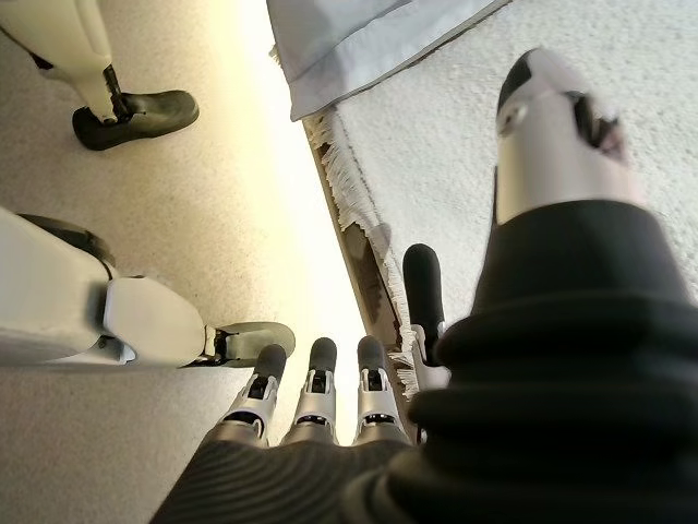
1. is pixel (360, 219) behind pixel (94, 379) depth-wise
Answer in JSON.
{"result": false}
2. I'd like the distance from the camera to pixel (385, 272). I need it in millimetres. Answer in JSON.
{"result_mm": 321}
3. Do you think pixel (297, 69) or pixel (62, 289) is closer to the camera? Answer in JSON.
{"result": "pixel (62, 289)"}
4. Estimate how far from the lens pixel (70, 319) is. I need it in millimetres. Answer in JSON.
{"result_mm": 218}
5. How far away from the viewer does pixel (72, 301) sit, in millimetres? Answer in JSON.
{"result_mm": 220}
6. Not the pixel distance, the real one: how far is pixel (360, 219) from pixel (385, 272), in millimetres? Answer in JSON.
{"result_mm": 59}
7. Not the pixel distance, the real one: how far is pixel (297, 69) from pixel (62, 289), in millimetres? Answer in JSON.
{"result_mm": 288}
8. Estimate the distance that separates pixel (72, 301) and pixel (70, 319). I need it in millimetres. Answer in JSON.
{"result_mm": 11}
